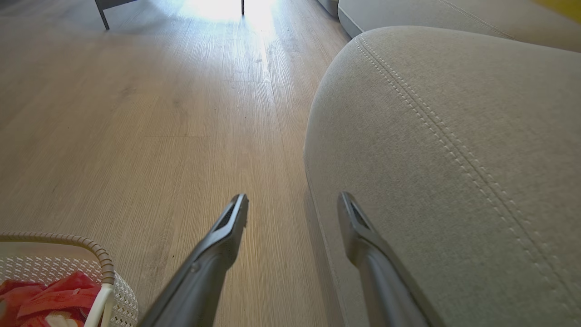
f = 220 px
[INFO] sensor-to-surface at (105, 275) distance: 0.24 metres
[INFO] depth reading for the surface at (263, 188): 0.50 metres
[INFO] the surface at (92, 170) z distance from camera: 0.49 metres
